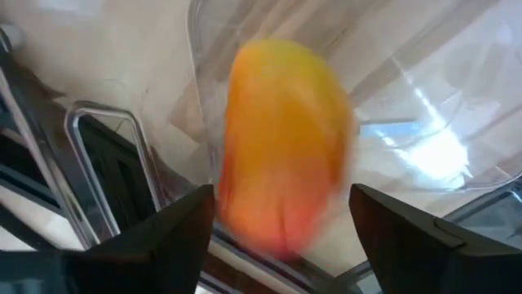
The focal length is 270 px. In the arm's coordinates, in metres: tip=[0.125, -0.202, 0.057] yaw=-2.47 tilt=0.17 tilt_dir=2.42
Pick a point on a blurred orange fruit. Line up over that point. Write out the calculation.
Blurred orange fruit: at (281, 142)
Going straight down, the gripper lands at: (286, 188)
Offset right in the picture ≈ -0.002 m
Offset up in the picture ≈ 0.020 m
Picture right, in the arm's axes = (cos(yaw), sin(yaw)) = (cos(-2.47), sin(-2.47)) = (-0.783, -0.622)
Picture up, in the arm's axes = (-sin(yaw), cos(yaw)) = (0.622, -0.783)
Move = offset right * picture right + offset up * picture up = -0.002 * (-0.783, -0.622) + 0.020 * (0.622, -0.783) = (0.014, -0.014) m
Target = tip + move = (0.125, -0.202) + (0.014, -0.014) = (0.139, -0.216) m
Length of the move = sqrt(0.014^2 + (-0.014)^2) = 0.01980 m
Lined up already (within 0.02 m)? 0.01980 < 0.02, so yes
